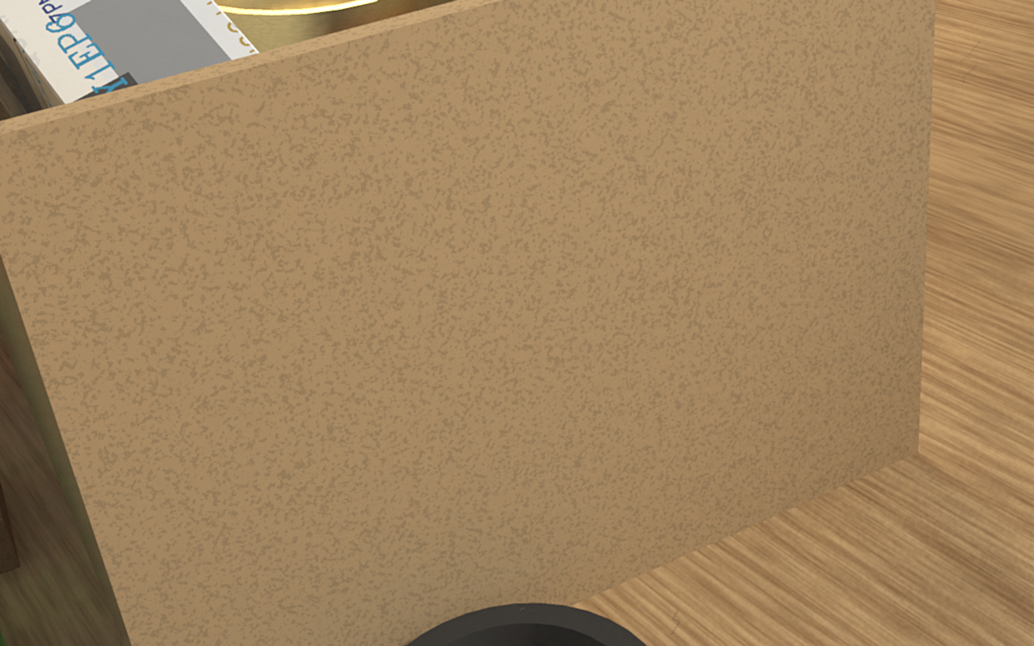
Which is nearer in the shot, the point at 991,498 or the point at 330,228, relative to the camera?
the point at 330,228

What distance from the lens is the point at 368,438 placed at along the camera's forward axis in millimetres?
430

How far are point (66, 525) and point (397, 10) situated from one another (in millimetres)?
247

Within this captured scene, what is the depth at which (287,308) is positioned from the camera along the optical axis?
39.9 cm

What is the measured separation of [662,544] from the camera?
508 mm

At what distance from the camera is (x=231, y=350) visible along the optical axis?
396 millimetres

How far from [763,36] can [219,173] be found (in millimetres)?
174

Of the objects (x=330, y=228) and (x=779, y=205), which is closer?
(x=330, y=228)

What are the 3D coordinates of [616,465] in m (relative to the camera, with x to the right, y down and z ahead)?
(0.034, 0.049, 0.482)

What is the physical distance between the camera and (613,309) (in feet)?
1.486

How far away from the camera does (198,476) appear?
408 mm

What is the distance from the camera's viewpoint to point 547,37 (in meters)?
0.401

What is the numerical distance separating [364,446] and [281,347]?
4.6 cm

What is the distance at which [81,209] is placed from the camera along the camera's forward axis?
360mm

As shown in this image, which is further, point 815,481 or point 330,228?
point 815,481

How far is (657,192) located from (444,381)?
0.089 metres

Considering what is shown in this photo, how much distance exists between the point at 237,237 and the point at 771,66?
175 mm

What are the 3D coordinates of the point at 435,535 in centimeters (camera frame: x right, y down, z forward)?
(-2.7, 6.9, 45.8)

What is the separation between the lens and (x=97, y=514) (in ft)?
1.306

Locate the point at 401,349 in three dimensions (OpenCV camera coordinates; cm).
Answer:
(-3.4, 0.8, 42.2)

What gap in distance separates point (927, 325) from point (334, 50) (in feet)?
1.164

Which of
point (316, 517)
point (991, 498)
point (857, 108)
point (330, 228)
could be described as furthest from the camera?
point (991, 498)

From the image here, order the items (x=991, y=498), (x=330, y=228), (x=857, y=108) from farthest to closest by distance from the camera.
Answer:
1. (x=991, y=498)
2. (x=857, y=108)
3. (x=330, y=228)
